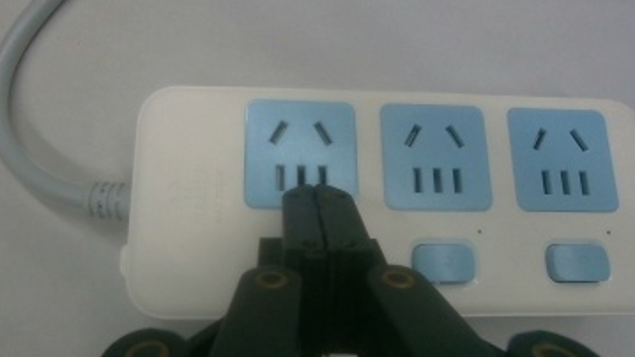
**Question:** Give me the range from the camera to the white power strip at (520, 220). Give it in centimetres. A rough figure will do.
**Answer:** Roughly 12 cm.

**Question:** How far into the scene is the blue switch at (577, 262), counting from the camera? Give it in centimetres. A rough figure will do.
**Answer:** Roughly 11 cm.

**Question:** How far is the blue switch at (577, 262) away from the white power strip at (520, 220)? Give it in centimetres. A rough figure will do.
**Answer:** Roughly 2 cm.

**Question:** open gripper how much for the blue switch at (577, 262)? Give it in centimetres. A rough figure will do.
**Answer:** Roughly 1 cm.

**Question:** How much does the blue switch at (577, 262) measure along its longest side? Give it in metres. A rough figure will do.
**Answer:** Roughly 0.02 m.

